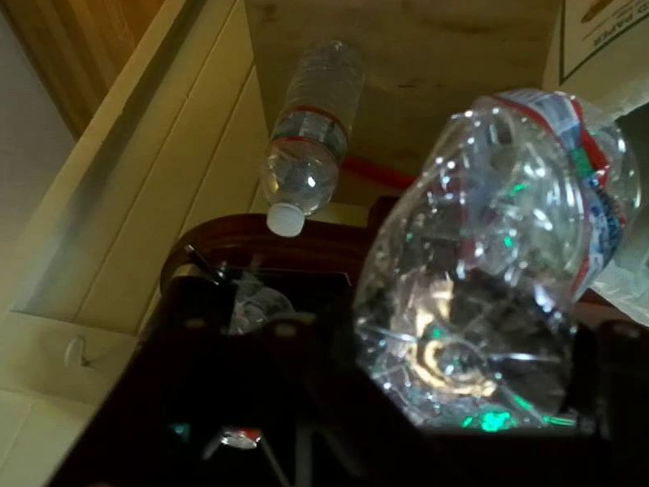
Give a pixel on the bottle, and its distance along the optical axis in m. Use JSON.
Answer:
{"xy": [491, 261], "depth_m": 0.142}

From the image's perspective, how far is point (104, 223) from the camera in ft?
2.670

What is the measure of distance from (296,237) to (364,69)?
172 millimetres

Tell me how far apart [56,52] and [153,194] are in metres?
1.305

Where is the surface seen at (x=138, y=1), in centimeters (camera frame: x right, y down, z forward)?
(-52.1, -67.8, 163.9)

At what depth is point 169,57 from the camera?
101.5 cm

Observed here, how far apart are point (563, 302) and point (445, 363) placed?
0.102ft

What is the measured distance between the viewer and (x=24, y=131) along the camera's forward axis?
1.919 metres

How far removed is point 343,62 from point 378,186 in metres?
0.188

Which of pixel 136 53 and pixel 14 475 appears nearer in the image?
pixel 14 475

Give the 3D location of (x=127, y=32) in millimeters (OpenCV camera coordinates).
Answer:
(-587, -626, 1741)

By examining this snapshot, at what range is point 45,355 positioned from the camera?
689 mm

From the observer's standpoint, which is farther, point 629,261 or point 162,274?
point 162,274

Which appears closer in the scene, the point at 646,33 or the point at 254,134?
the point at 646,33

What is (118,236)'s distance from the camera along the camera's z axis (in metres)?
0.800

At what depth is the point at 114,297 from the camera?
0.745 metres

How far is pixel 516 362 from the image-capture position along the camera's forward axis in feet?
0.452

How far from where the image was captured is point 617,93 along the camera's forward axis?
28.8cm
